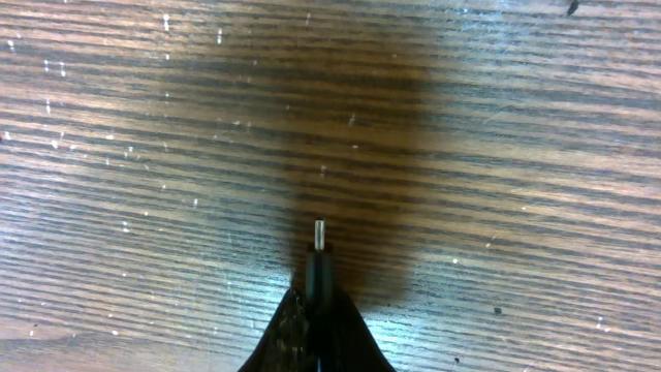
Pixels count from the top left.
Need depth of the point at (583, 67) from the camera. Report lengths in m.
0.070
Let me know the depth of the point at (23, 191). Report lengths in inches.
3.8
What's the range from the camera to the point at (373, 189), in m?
0.085
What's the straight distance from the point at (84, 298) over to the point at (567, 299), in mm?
145
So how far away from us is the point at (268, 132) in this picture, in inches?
3.3
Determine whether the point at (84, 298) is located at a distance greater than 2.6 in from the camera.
yes
